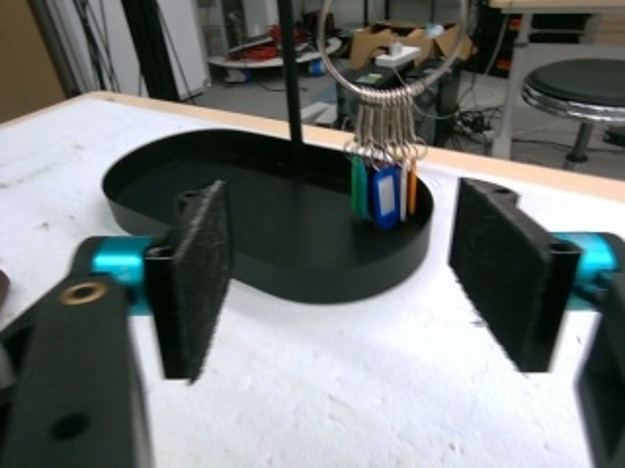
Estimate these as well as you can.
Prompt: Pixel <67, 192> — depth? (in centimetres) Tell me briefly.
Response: Pixel <67, 192> is at a depth of 42 cm.

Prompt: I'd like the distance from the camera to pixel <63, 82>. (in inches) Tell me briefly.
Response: Pixel <63, 82> has a depth from the camera of 72 in.

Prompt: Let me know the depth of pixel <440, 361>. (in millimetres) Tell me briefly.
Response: Pixel <440, 361> appears at a camera distance of 231 mm.

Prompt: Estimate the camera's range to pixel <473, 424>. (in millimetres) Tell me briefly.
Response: The range from the camera to pixel <473, 424> is 202 mm.

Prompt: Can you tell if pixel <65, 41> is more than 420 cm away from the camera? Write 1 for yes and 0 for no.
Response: 0

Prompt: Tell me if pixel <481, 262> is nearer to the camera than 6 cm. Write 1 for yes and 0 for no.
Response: 0

